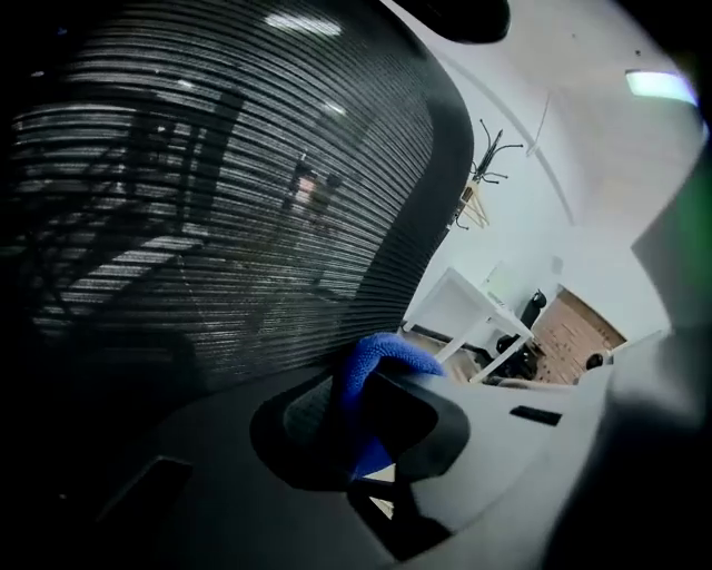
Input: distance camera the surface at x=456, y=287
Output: It's roughly 55.4 inches from the lens.
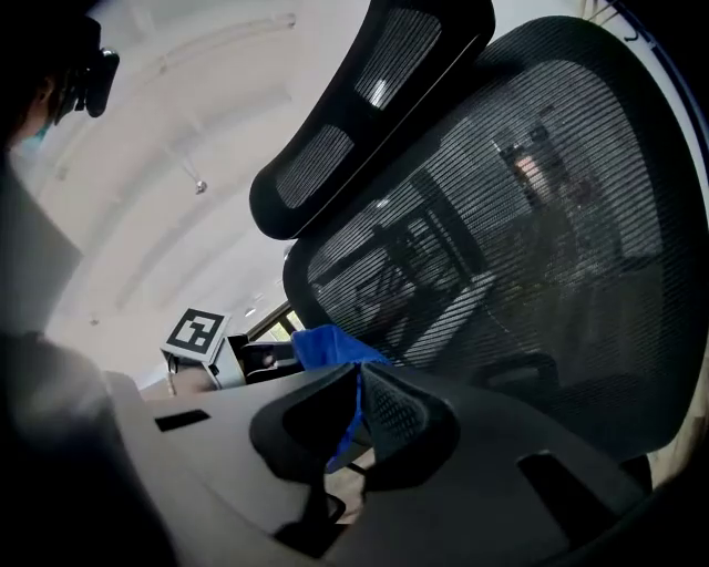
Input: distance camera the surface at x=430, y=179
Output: It's roughly 5.1 inches from the lens.
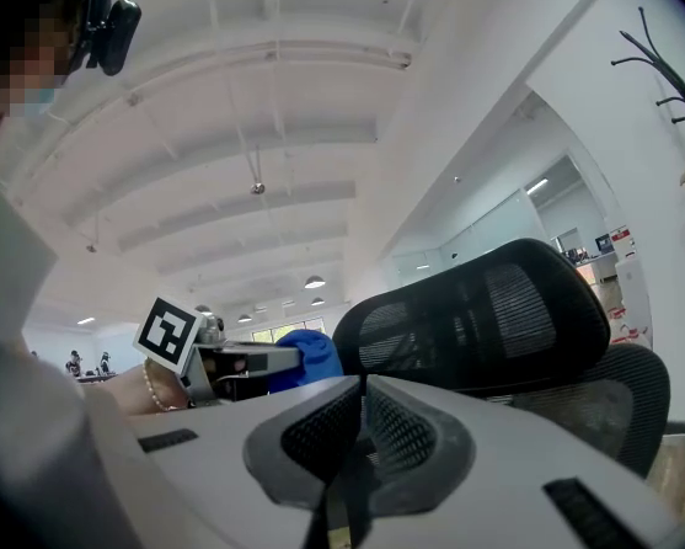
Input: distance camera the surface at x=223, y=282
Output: It's roughly 206.3 inches from the lens.
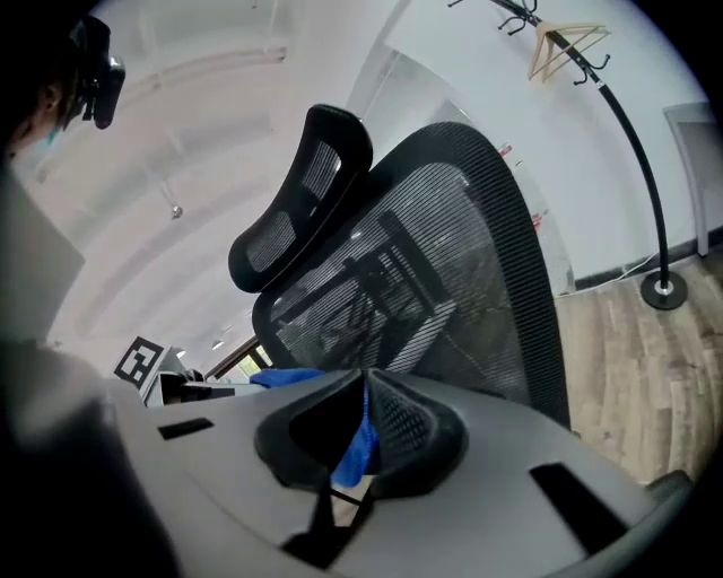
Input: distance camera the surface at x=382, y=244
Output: It's roughly 8.5 inches from the lens.
